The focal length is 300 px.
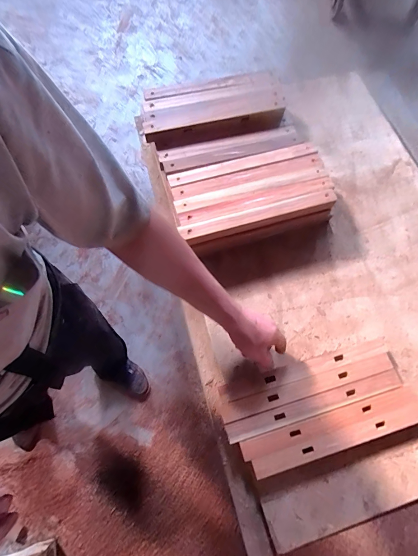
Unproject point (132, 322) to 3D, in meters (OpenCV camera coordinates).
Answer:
(-0.333, 0.197, 1.301)

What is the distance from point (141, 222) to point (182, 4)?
7.119 ft

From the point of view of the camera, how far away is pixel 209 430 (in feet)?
3.75

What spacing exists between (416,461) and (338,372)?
196 mm

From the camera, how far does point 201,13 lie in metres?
1.81

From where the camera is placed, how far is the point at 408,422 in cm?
51.4

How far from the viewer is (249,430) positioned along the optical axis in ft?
1.66

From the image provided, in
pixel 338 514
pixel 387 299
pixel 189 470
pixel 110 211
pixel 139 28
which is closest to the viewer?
pixel 110 211

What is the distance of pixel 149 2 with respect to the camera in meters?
1.86

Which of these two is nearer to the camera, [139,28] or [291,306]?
[291,306]

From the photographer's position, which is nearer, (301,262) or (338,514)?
(338,514)

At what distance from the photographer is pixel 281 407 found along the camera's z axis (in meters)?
0.52

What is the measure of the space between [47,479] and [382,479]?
44.63 inches

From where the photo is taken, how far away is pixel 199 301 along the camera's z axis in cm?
45.2

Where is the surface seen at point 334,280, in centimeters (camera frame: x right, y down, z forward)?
(26.8, 0.5, 63.5)

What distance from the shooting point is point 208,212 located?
0.57 m

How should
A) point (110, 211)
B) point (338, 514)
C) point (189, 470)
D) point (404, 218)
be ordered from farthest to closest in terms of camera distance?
point (189, 470) → point (404, 218) → point (338, 514) → point (110, 211)

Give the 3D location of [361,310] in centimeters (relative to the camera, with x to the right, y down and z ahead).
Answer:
(31.5, 6.6, 61.1)

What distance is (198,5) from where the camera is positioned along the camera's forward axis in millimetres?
1818

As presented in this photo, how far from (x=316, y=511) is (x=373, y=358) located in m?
0.28

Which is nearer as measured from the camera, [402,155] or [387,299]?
[387,299]

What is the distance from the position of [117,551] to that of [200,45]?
246.8cm

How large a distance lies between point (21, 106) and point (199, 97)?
0.55m
